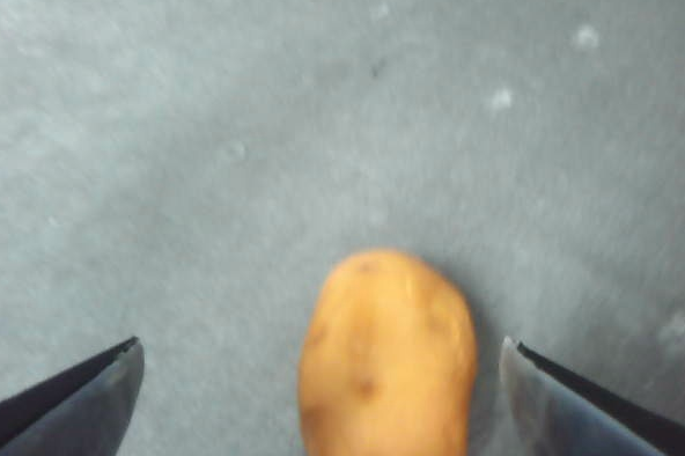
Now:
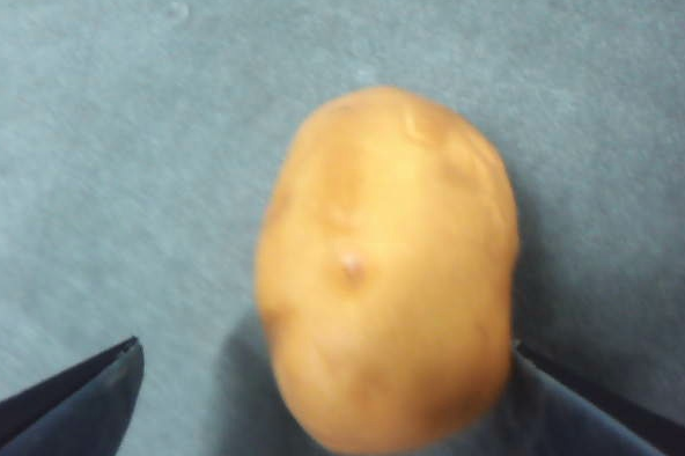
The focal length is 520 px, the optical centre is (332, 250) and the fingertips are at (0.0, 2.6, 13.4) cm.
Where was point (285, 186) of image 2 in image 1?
[323, 322]
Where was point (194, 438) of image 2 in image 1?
out of view
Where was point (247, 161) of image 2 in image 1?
[284, 275]
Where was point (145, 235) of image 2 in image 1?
[202, 327]
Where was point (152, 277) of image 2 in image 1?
[206, 360]
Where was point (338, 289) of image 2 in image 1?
[357, 397]
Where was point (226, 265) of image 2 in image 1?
[264, 356]
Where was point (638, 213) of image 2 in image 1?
[566, 347]
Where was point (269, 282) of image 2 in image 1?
[310, 387]
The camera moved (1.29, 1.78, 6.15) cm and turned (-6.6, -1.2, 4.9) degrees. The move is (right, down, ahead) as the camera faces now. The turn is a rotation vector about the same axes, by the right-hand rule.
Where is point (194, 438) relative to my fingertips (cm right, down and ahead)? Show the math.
Match in image 1: out of view, so can't triangulate
Depth ≈ 14.9 cm
Right of the camera = (x - centre x) * depth / focal length = (194 - 332) * 14.9 / 520 = -4.0 cm
Down from the camera = (y - centre y) * depth / focal length = (438 - 250) * 14.9 / 520 = 5.4 cm
Offset = (right, down, depth) - fingertips = (-4.0, 5.4, 14.9) - (0.0, 2.6, 13.4) = (-4.0, 2.8, 1.5) cm
Between the fingers? no
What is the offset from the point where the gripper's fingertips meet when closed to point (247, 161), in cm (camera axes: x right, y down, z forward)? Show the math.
Match in image 1: (284, 275)
Lens distortion: small
With the camera's turn undone = (284, 275) rotated by (6.6, 1.2, -4.9) degrees = (295, 219)
Disparity in y = 219 - 161 = 58 px
Pixels from centre = 219 - 250 = -31 px
Depth = (focal length * move down - pixels from centre * move ahead) / disparity = (520 * 1.78 - (-31) * 6.15) / 58 = (925.6 - (-190.65)) / 58 = 1116.25 / 58 = 19.2 cm
Right of the camera = (x - centre x) * depth / focal length = (247 - 332) * 19.2 / 520 = -3.1 cm
Down from the camera = (y - centre y) * depth / focal length = (161 - 250) * 19.2 / 520 = -3.3 cm
Offset = (right, down, depth) - fingertips = (-3.1, -3.3, 19.2) - (0.0, 2.6, 13.4) = (-3.1, -5.9, 5.8) cm
Between the fingers? no
